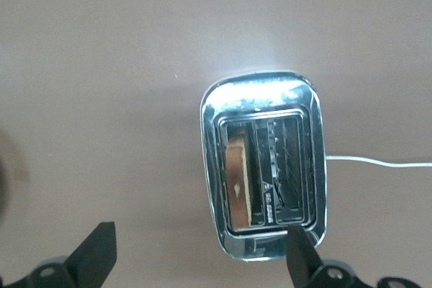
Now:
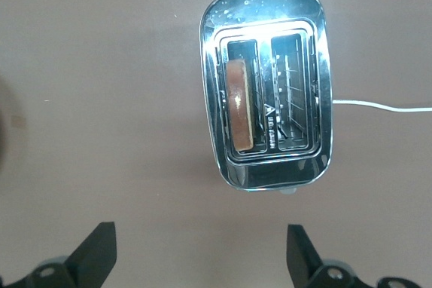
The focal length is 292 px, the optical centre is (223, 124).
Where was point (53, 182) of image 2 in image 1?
[55, 233]
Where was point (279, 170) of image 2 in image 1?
[276, 242]
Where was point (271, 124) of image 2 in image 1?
[268, 199]
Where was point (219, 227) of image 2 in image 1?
[218, 277]
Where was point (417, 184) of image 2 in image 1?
[411, 235]
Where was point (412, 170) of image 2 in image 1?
[406, 222]
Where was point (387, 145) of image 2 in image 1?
[381, 198]
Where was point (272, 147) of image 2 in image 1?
[270, 221]
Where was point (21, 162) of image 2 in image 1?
[23, 214]
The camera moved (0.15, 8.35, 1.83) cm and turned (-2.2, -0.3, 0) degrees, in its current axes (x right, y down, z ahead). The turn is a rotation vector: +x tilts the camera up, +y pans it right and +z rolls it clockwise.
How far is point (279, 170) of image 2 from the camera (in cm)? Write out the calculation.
In image 1: (276, 242)
Lens distortion: small
Without the rotation = (276, 242) rotated by (2.2, 0.3, 0) degrees = (277, 229)
Disparity in y = 229 - 170 = 59 px
Pixels from centre = 229 - 124 = 105 px
Depth = (focal length · move down - pixels from centre · move ahead) / disparity = (292 · 8.35 - 105 · 1.83) / 59 = (2438.2 - 192.15) / 59 = 2246.05 / 59 = 38.1 cm
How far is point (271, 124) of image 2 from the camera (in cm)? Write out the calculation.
In image 1: (268, 199)
Lens distortion: small
Without the rotation = (268, 199) rotated by (2.2, 0.3, 0) degrees = (269, 187)
Disparity in y = 187 - 124 = 63 px
Pixels from centre = 187 - 124 = 63 px
Depth = (focal length · move down - pixels from centre · move ahead) / disparity = (292 · 8.35 - 63 · 1.83) / 63 = (2438.2 - 115.29) / 63 = 2322.91 / 63 = 36.9 cm
